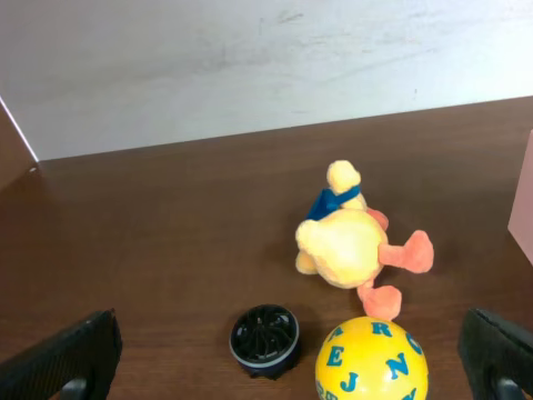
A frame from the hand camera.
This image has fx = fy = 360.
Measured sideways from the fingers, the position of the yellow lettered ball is 4.6 centimeters right.
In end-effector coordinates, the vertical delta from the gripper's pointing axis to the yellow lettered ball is 10.2 centimeters down.
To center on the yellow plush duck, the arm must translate right.
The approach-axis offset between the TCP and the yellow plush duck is 16.8 centimeters.
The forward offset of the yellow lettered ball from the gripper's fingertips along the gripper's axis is 7.4 centimeters.
